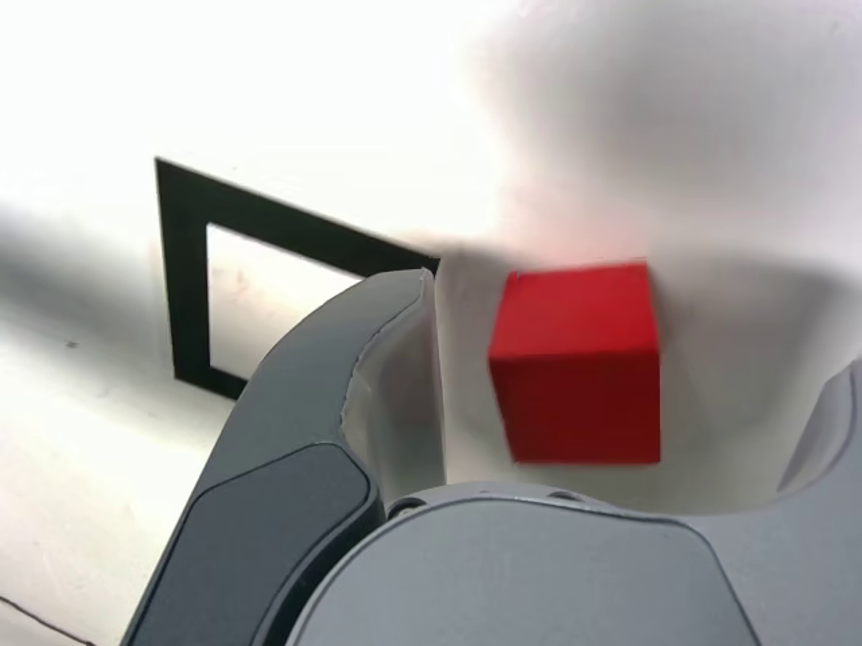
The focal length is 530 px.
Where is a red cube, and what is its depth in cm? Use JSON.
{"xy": [573, 355], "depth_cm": 12.3}
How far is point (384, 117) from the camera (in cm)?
14.1
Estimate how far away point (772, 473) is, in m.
0.179
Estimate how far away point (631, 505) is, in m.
0.207
